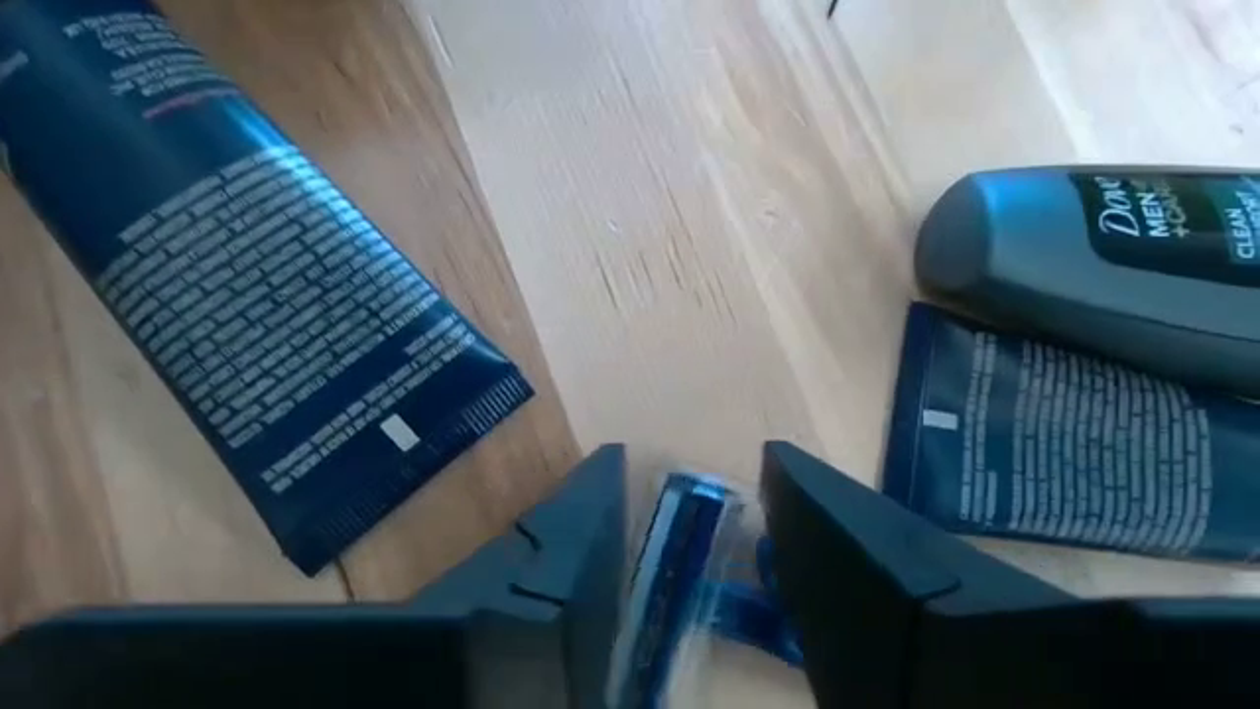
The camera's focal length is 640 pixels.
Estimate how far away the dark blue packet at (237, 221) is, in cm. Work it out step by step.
Real size ≈ 3.5 cm
Opposite edges: (119, 320), (310, 162)
Size in the image = sqrt((310 - 119)^2 + (320 - 162)^2) = 248 px
Depth = focal length * real size / size in the image = 640 * 3.5 / 248 = 9.0 cm
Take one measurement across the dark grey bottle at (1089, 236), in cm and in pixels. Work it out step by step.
Real size ≈ 3.6 cm
Opposite edges: (1087, 347), (1091, 166)
Size in the image = sqrt((1091 - 1087)^2 + (347 - 166)^2) = 181 px
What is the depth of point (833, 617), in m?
0.076
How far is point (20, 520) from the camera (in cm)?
9.4
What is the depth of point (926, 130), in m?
0.142
